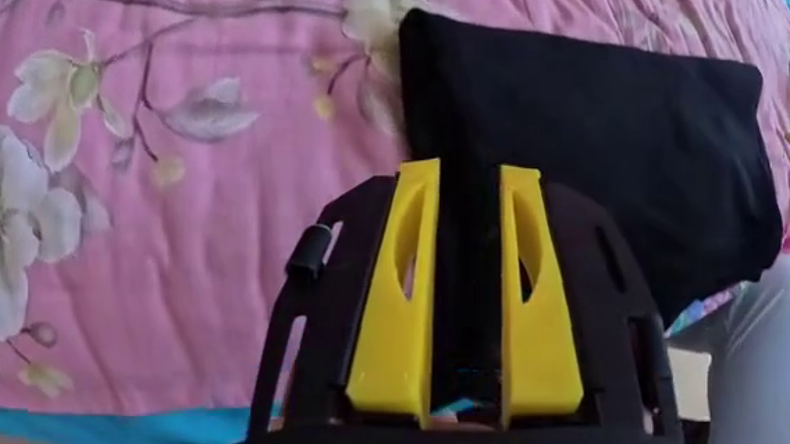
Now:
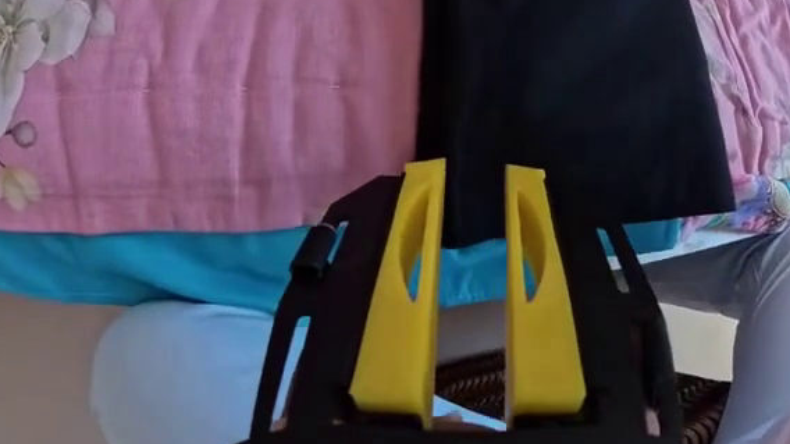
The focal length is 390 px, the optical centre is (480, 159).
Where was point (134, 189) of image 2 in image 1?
[170, 380]
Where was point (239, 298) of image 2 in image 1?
hidden
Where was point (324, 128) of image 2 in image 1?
hidden
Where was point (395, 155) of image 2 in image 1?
hidden
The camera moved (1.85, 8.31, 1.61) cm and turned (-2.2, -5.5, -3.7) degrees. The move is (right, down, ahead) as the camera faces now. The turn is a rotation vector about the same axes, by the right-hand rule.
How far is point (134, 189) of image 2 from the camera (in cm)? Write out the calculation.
Same point in image 1: (170, 380)
Lens distortion: too large to triangulate
Depth ≈ 14.9 cm
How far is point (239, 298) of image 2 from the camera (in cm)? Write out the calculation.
Same point in image 1: hidden, so can't triangulate
Depth ≈ 19.0 cm
